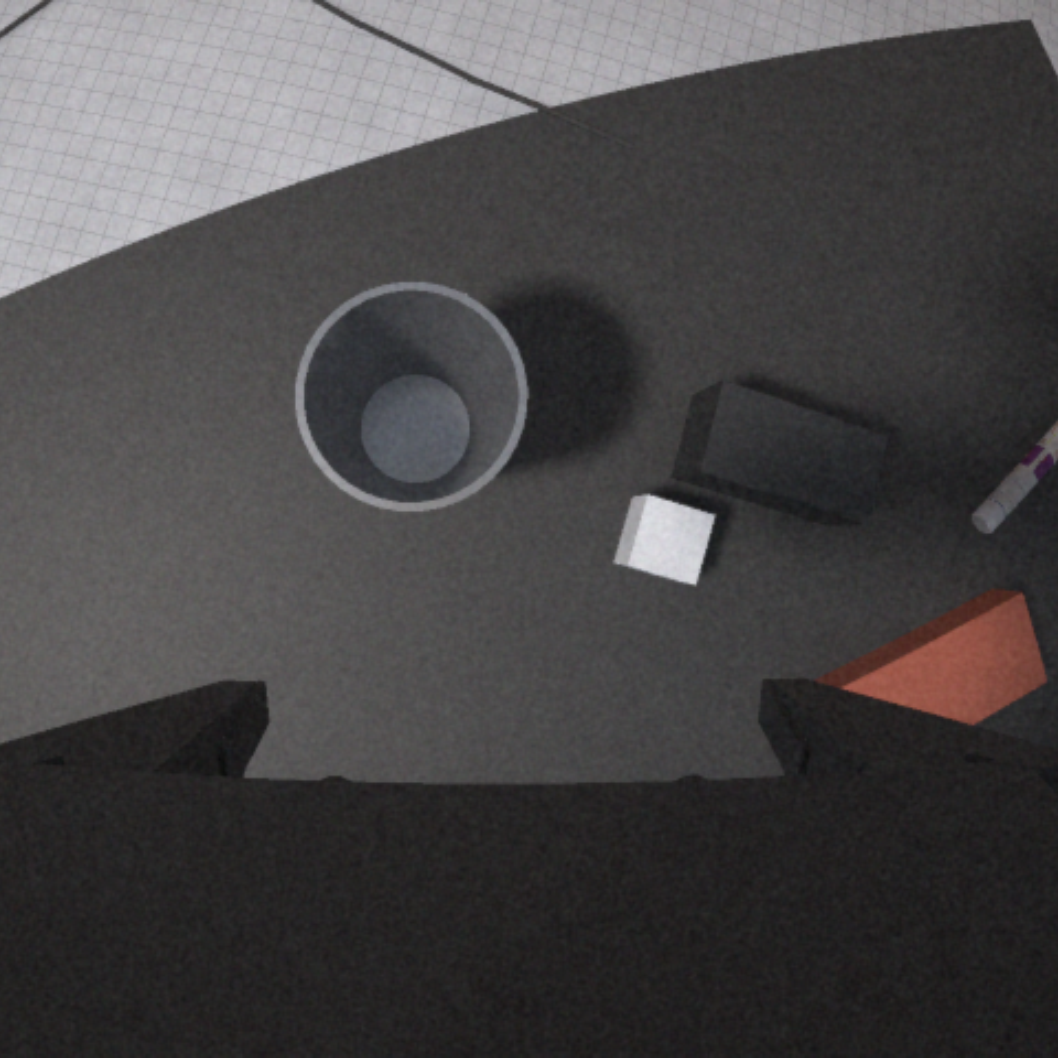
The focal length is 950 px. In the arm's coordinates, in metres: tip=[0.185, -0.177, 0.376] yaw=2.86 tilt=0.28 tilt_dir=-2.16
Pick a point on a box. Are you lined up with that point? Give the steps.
Box: pixel (781, 455)
Where the gripper would land: (456, 587)
Offset right in the picture ~ 0.136 m
Offset up in the picture ~ 0.058 m
Picture right, in the arm's axes = (cos(yaw), sin(yaw)) = (cos(2.86), sin(2.86)) = (-0.961, 0.278)
Picture up, in the arm's axes = (-sin(yaw), cos(yaw)) = (-0.278, -0.961)
Move = offset right * picture right + offset up * picture up = 0.136 * (-0.961, 0.278) + 0.058 * (-0.278, -0.961) = (-0.147, -0.018) m
New position = tip + move = (0.185, -0.177) + (-0.147, -0.018) = (0.038, -0.195) m
Length of the move = sqrt((-0.147)**2 + (-0.018)**2) = 0.148 m
Lined up (within 0.02 m)? 0.148 >= 0.02, so no
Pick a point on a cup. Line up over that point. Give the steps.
Cup: pixel (411, 395)
Where the gripper would land: (456, 587)
Offset right in the picture ~ -0.021 m
Offset up in the picture ~ 0.088 m
Picture right, in the arm's axes = (cos(yaw), sin(yaw)) = (cos(2.86), sin(2.86)) = (-0.961, 0.278)
Picture up, in the arm's axes = (-sin(yaw), cos(yaw)) = (-0.278, -0.961)
Move = offset right * picture right + offset up * picture up = -0.021 * (-0.961, 0.278) + 0.088 * (-0.278, -0.961) = (-0.004, -0.090) m
New position = tip + move = (0.185, -0.177) + (-0.004, -0.090) = (0.181, -0.267) m
Length of the move = sqrt((-0.004)**2 + (-0.090)**2) = 0.090 m
Lined up to begin with (within 0.02 m)? 0.090 >= 0.02, so no
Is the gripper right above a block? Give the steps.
Block: pixel (664, 538)
Where the gripper would land: (456, 587)
Offset right in the picture ~ 0.089 m
Offset up in the picture ~ 0.023 m
Picture right, in the arm's axes = (cos(yaw), sin(yaw)) = (cos(2.86), sin(2.86)) = (-0.961, 0.278)
Picture up, in the arm's axes = (-sin(yaw), cos(yaw)) = (-0.278, -0.961)
Move = offset right * picture right + offset up * picture up = 0.089 * (-0.961, 0.278) + 0.023 * (-0.278, -0.961) = (-0.092, 0.003) m
New position = tip + move = (0.185, -0.177) + (-0.092, 0.003) = (0.093, -0.174) m
Length of the move = sqrt((-0.092)**2 + 0.003**2) = 0.092 m
Lined up (within 0.02 m)? 0.092 >= 0.02, so no
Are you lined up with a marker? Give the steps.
Marker: pixel (1039, 461)
Where the gripper would land: (456, 587)
Offset right in the picture ~ 0.301 m
Offset up in the picture ~ 0.062 m
Picture right, in the arm's axes = (cos(yaw), sin(yaw)) = (cos(2.86), sin(2.86)) = (-0.961, 0.278)
Picture up, in the arm's axes = (-sin(yaw), cos(yaw)) = (-0.278, -0.961)
Move = offset right * picture right + offset up * picture up = 0.301 * (-0.961, 0.278) + 0.062 * (-0.278, -0.961) = (-0.306, 0.024) m
New position = tip + move = (0.185, -0.177) + (-0.306, 0.024) = (-0.121, -0.153) m
Length of the move = sqrt((-0.306)**2 + 0.024**2) = 0.307 m
Lined up (within 0.02 m)? 0.307 >= 0.02, so no
